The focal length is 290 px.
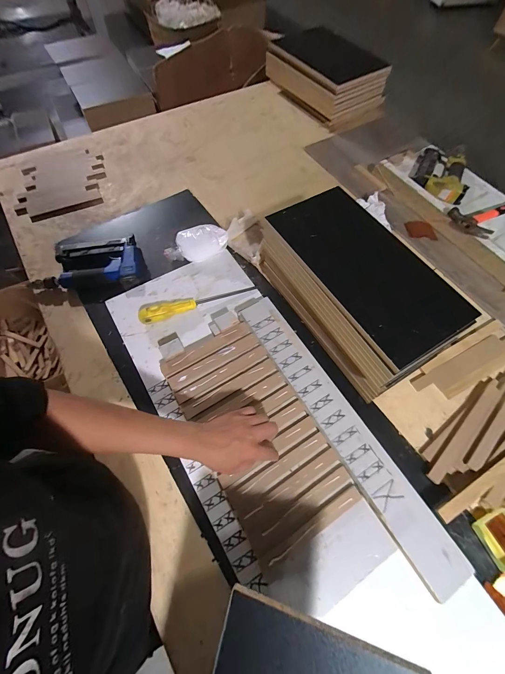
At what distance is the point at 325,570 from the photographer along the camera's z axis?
41.1 cm

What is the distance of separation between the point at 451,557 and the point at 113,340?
0.721 metres

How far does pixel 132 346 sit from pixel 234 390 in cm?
22.8

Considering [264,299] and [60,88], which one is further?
[60,88]

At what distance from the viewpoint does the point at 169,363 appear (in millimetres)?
528

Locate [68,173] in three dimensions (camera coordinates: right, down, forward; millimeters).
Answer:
(-474, -421, 736)

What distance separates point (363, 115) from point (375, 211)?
1.612 ft

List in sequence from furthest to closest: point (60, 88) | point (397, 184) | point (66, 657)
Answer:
point (60, 88) > point (397, 184) > point (66, 657)

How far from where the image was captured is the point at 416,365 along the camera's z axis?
1.833 feet

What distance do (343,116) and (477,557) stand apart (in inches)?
47.01

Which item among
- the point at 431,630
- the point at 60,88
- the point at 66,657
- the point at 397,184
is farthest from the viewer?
the point at 60,88

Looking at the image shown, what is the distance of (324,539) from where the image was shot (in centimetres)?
42.8

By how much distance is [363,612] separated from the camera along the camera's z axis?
393mm

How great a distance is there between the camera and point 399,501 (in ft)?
1.429

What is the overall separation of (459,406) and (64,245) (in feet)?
2.969

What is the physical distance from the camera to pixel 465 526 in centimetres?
46.9

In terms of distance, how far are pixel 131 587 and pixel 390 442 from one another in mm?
447

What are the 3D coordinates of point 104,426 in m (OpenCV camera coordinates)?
(-0.184, 0.112, 0.356)

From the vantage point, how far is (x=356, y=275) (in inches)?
25.33

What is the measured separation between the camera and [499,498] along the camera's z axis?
0.470m

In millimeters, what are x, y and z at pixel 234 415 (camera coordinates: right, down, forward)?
(-28, 119, 433)

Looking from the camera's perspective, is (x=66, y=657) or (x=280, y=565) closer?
(x=66, y=657)
